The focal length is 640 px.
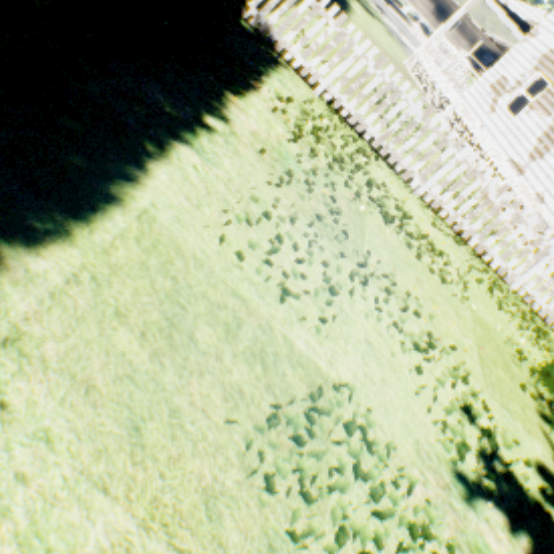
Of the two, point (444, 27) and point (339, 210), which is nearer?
point (339, 210)

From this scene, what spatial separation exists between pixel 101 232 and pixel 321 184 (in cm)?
398

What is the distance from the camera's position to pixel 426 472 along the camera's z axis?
526 centimetres

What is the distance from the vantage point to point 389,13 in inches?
1639

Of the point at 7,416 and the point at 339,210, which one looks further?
the point at 339,210

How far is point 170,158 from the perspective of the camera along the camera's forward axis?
5504mm

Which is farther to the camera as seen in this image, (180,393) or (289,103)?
(289,103)

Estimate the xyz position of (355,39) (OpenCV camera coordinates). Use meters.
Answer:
(1.26, -3.89, 10.02)

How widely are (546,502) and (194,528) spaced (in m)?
4.47

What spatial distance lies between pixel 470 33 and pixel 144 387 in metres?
63.2

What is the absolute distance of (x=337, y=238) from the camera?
22.9 feet

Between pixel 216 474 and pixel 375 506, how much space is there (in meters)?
1.33

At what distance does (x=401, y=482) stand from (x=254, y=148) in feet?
12.1

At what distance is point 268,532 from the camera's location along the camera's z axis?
374 cm

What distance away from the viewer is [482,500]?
563 cm

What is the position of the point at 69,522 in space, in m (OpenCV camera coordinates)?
(-0.78, 0.92, 3.01)

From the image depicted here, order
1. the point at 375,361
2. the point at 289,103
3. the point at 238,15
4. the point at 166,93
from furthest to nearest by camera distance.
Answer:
the point at 238,15, the point at 289,103, the point at 166,93, the point at 375,361

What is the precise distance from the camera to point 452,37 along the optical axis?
5908 centimetres

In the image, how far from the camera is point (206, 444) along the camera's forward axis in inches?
150

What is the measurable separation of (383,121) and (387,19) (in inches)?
1113

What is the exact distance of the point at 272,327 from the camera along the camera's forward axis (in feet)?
16.4

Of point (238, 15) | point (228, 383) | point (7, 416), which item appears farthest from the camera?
point (238, 15)

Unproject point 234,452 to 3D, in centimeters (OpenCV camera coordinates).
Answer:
(-20, 91, 392)
